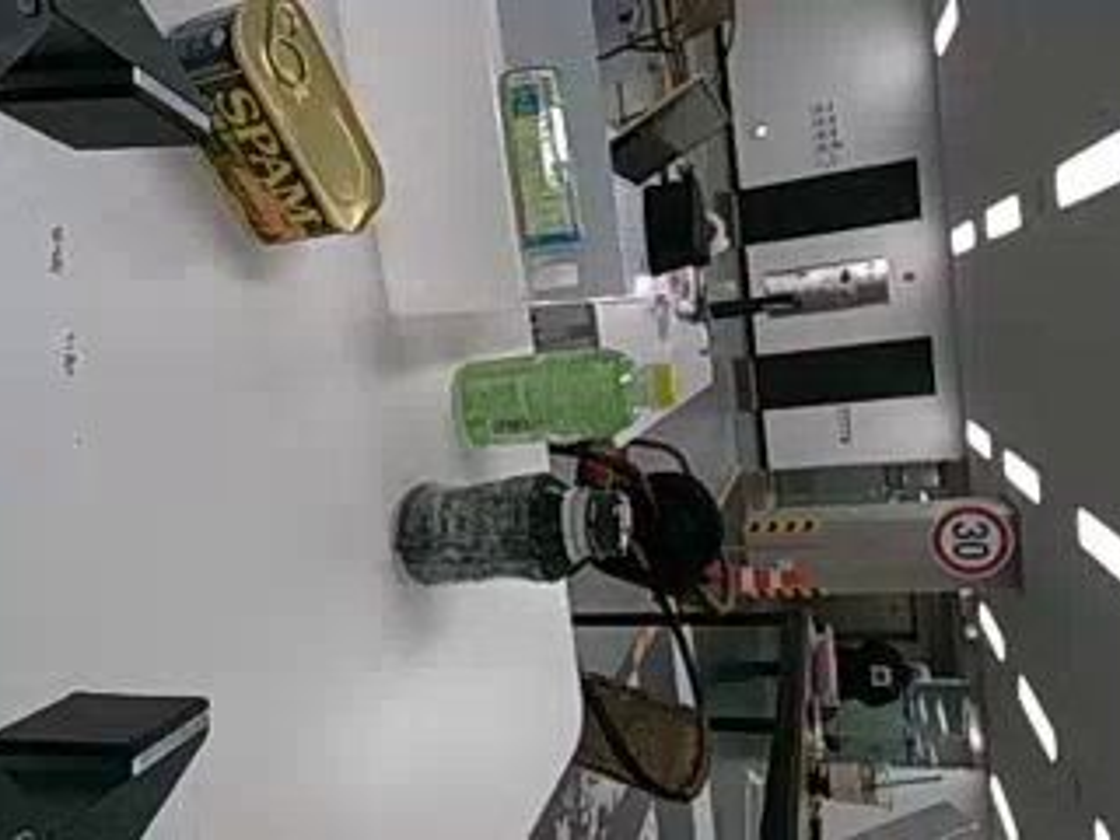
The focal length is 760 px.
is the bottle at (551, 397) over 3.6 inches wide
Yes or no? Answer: no
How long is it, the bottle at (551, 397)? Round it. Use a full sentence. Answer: The length of the bottle at (551, 397) is about 6 inches.
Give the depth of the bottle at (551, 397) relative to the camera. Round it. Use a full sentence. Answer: The distance between the lens and the bottle at (551, 397) is 20 inches.
